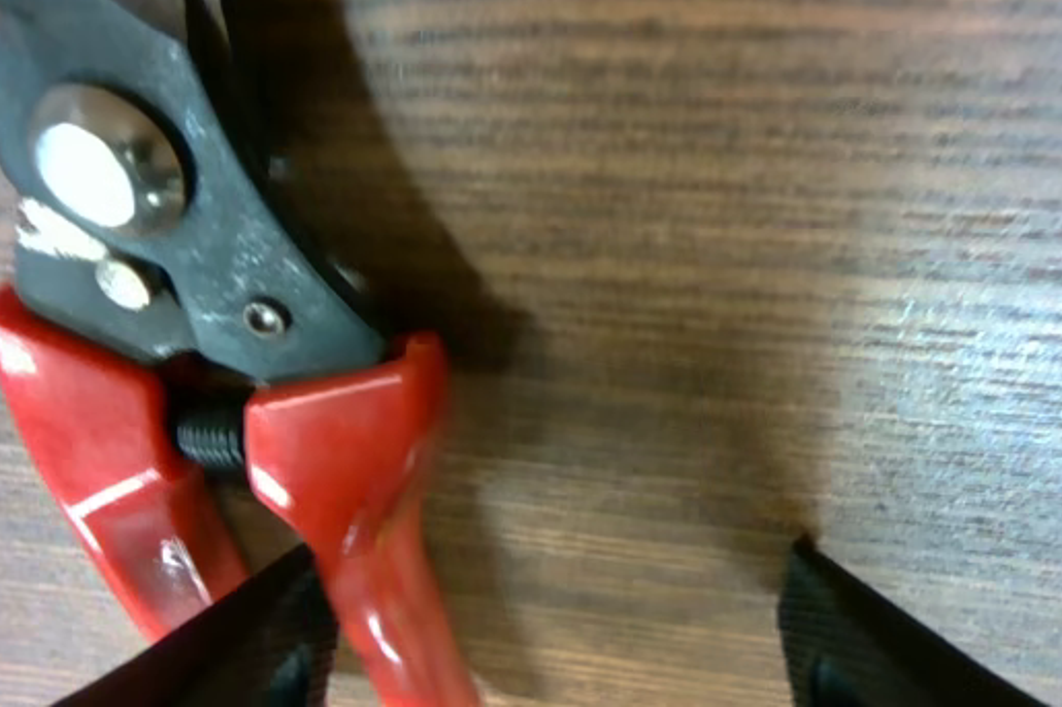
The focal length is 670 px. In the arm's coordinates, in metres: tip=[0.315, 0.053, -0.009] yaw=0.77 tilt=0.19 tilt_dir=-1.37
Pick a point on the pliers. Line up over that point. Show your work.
Pliers: pixel (170, 277)
Where the gripper would land: (564, 541)
Error right in the picture ≈ -0.039 m
Error up in the picture ≈ 0.049 m
Picture right, in the arm's axes = (cos(yaw), sin(yaw)) = (cos(0.77), sin(0.77)) = (0.718, 0.696)
Picture up, in the arm's axes = (-sin(yaw), cos(yaw)) = (-0.696, 0.718)
Move = error right × picture right + error up × picture up = -0.039 × (0.718, 0.696) + 0.049 × (-0.696, 0.718) = (-0.062, 0.008) m
Goal = tip + move = (0.315, 0.053) + (-0.062, 0.008) = (0.253, 0.061) m
Distance to move = √((-0.062)² + 0.008²) = 0.063 m
Lined up before moving (within 0.02 m)? 0.063 ≥ 0.02, so no
